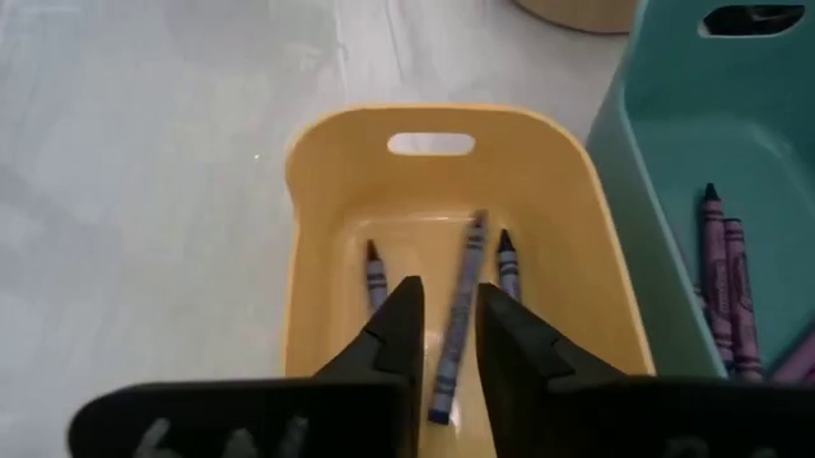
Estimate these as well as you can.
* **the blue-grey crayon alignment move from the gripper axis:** Right 0.9 centimeters / down 4.0 centimeters
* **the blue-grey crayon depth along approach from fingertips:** 5.0 centimeters
